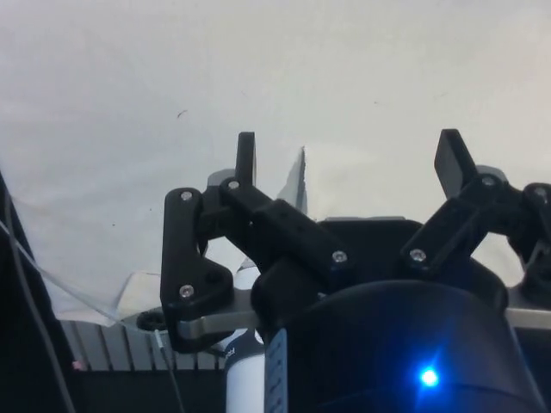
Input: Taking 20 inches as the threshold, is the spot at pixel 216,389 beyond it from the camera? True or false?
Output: true
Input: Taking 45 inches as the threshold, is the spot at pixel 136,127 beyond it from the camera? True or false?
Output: false
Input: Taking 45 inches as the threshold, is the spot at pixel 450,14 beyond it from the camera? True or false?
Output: false
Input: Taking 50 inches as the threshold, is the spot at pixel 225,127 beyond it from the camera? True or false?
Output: false
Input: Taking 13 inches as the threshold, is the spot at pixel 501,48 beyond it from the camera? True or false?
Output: true
